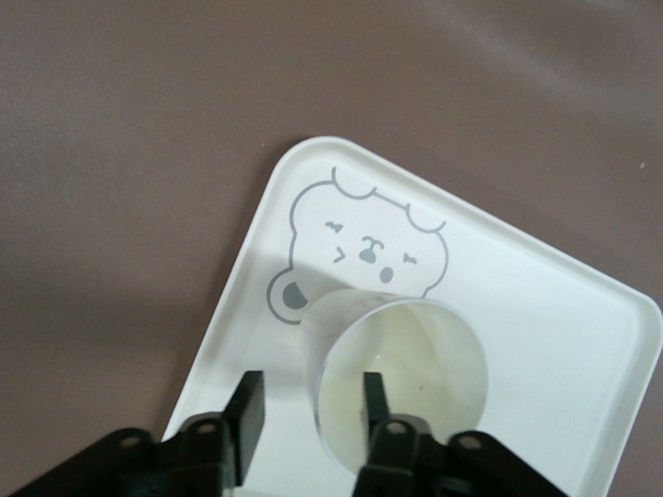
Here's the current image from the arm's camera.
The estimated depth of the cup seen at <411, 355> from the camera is 224 millimeters.
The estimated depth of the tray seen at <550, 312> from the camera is 277 millimeters.
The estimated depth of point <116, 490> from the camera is 100 millimeters.
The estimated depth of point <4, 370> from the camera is 198 millimeters.
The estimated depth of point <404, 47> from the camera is 240 millimeters.
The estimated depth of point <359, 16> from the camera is 232 millimeters.
